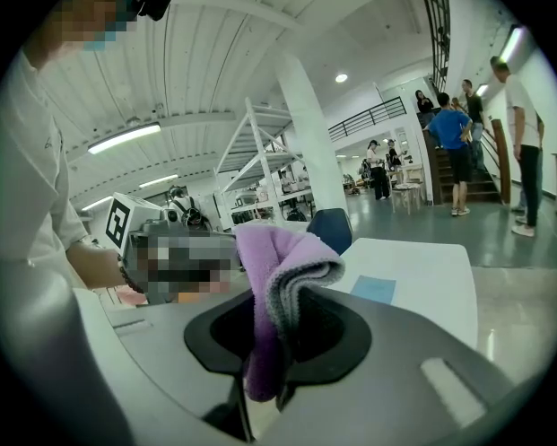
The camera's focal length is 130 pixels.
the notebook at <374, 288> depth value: 16 in.
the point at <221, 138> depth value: 116 in.
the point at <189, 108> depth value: 62 in.
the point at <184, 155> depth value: 122 in.
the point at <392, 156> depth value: 101 in.
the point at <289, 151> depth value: 48 in.
